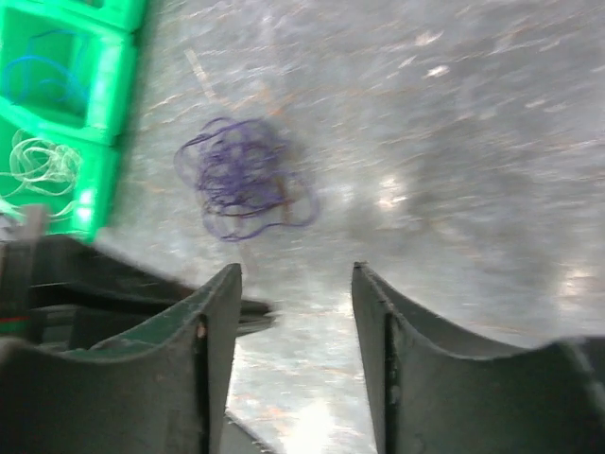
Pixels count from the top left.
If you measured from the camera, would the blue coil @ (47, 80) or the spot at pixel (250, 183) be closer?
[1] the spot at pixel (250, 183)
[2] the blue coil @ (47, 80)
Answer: [1] the spot at pixel (250, 183)
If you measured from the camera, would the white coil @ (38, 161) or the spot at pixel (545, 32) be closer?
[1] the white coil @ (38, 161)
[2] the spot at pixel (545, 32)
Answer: [2] the spot at pixel (545, 32)
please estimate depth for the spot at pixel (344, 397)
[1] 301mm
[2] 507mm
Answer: [1] 301mm
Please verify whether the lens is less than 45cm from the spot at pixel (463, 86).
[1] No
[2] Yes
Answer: [2] Yes
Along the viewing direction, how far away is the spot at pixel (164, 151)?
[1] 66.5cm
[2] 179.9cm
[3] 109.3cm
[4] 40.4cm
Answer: [4] 40.4cm
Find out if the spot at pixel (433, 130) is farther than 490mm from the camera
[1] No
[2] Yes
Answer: [1] No
